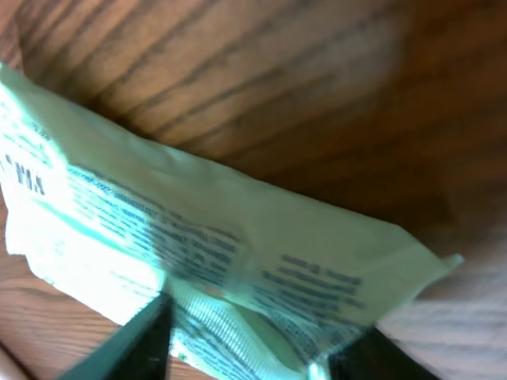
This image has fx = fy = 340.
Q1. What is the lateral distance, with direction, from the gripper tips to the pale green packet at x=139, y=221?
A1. Left: 3.0 centimetres.

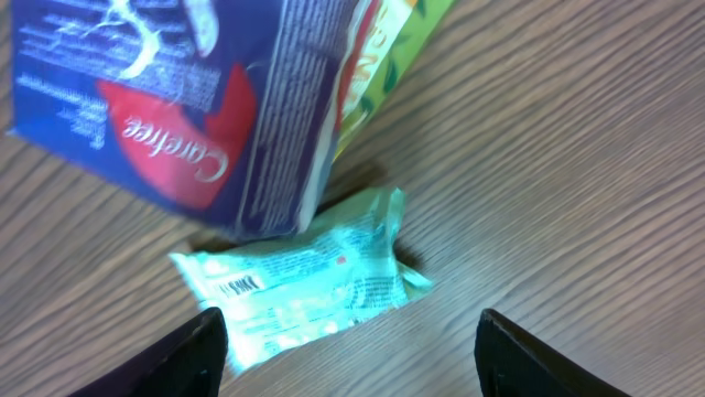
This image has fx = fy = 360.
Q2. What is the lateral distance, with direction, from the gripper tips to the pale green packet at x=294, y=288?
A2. Left: 3.1 centimetres.

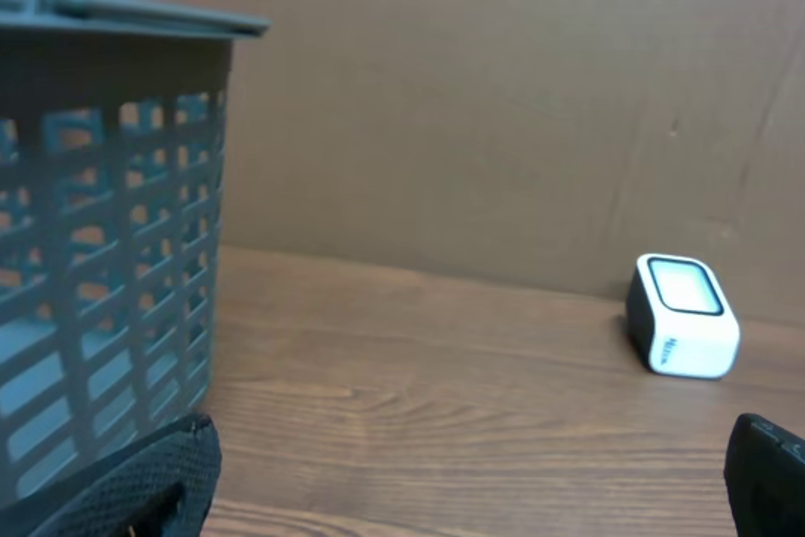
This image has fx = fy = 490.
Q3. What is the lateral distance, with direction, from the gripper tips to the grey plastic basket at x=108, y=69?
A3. Left: 13.6 centimetres.

